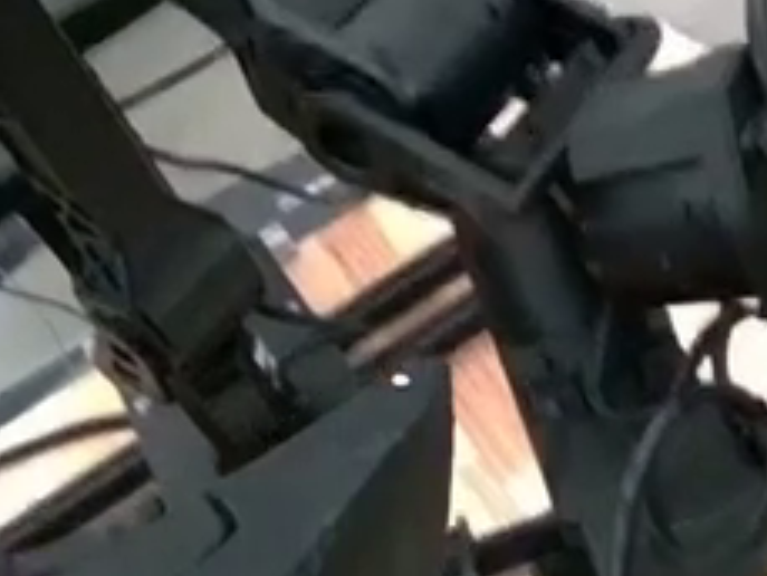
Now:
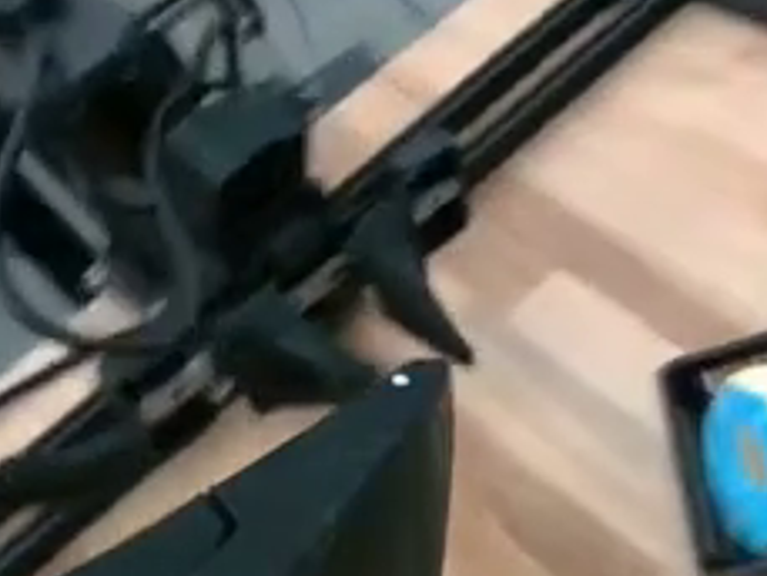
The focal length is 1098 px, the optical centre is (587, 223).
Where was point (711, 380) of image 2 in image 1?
out of view
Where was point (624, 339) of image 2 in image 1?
hidden
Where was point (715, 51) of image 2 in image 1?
out of view
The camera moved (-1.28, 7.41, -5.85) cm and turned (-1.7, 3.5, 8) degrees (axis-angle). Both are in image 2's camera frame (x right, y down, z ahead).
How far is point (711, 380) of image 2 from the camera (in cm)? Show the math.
In image 1: out of view, so can't triangulate
Depth ≈ 52.2 cm
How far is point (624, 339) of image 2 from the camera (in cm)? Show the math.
In image 1: hidden, so can't triangulate
Depth ≈ 60.9 cm
